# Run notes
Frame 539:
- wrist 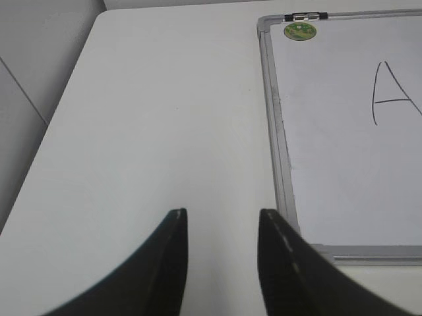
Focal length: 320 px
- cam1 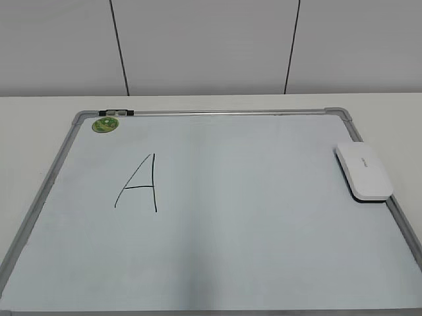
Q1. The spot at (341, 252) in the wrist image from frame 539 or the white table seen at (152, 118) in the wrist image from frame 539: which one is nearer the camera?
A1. the spot at (341, 252) in the wrist image from frame 539

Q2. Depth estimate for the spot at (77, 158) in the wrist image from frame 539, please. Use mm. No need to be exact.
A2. 436 millimeters

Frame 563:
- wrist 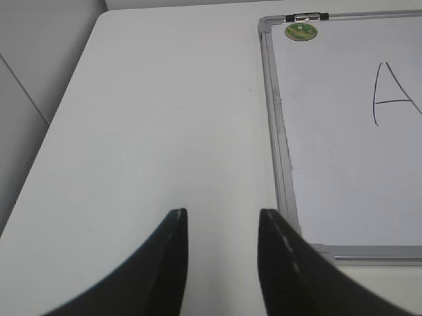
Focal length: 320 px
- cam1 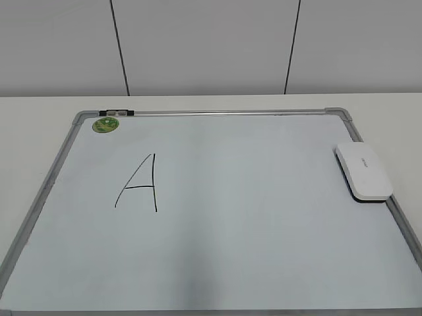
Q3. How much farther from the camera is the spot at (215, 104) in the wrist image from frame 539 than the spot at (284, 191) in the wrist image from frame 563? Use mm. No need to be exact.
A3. 102 millimeters

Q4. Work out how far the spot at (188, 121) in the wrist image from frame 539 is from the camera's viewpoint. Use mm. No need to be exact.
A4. 461 millimeters

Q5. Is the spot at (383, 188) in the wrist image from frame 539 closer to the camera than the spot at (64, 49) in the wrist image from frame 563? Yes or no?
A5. yes

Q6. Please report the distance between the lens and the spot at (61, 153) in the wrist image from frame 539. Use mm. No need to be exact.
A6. 444 millimeters

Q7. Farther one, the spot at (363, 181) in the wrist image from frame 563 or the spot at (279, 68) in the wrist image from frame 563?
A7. the spot at (279, 68) in the wrist image from frame 563

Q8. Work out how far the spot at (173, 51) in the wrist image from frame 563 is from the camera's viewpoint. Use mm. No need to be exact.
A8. 571 millimeters

